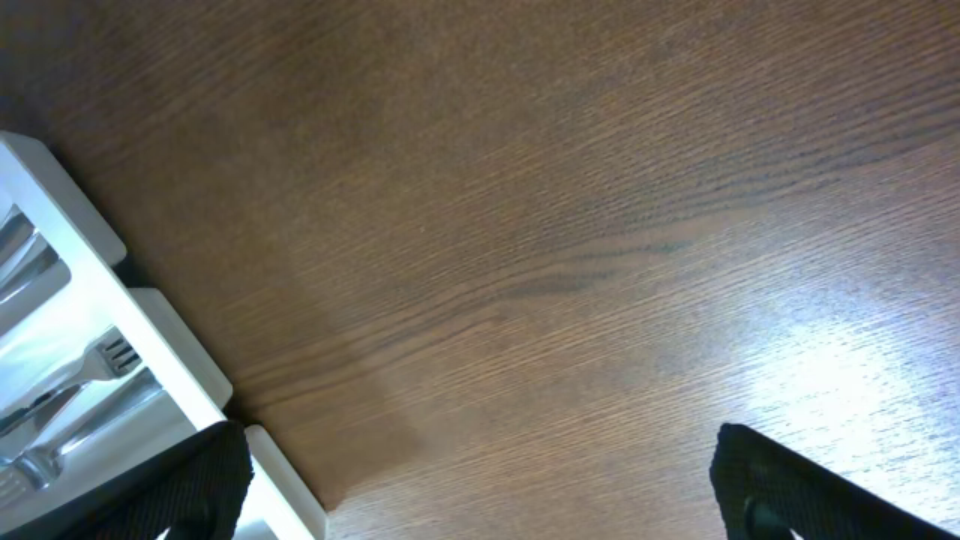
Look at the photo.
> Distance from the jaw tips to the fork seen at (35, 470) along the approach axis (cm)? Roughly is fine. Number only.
17
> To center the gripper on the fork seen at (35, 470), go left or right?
left
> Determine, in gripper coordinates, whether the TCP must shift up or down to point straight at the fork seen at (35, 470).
down
